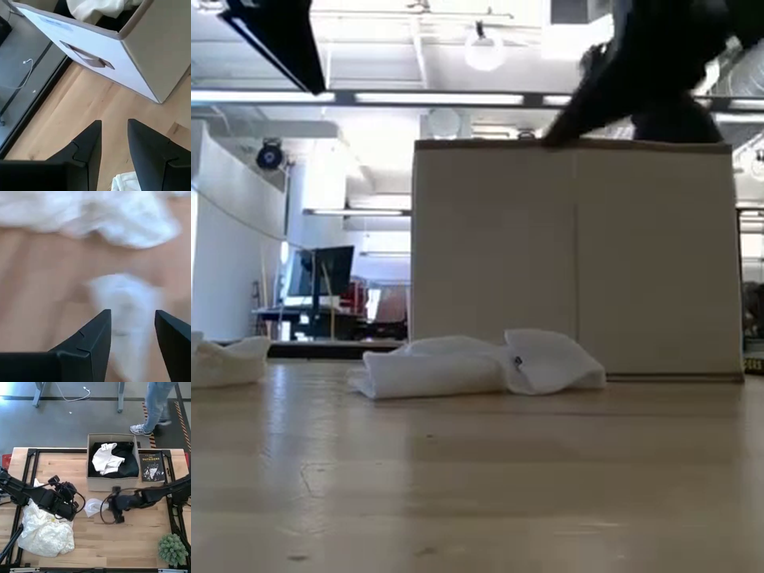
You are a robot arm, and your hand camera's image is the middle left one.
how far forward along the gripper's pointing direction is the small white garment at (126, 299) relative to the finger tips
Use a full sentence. To be level with the small white garment at (126, 299), the gripper must still advance 5.9 inches.
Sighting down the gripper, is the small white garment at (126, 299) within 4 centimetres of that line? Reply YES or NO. NO
